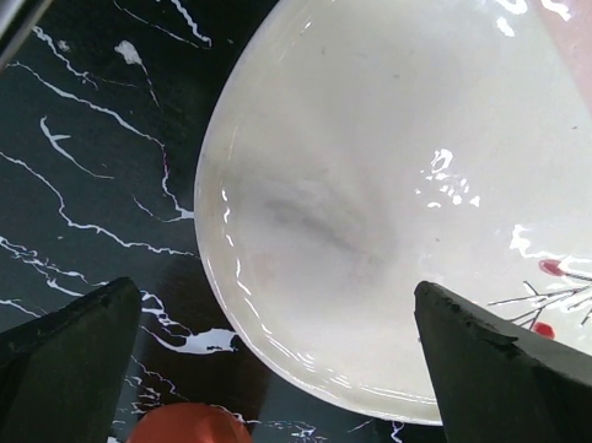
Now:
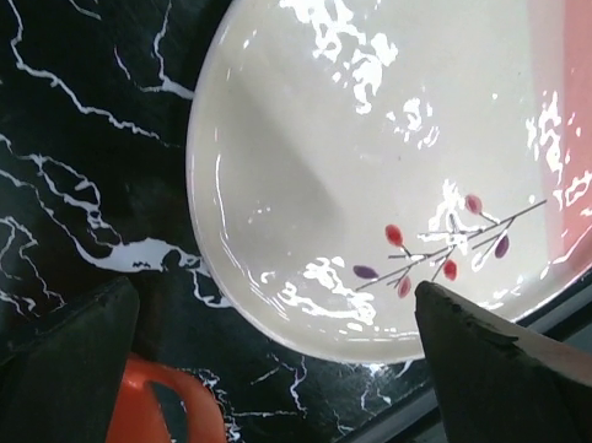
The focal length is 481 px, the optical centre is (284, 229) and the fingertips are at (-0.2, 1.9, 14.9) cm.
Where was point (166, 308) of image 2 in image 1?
[254, 380]
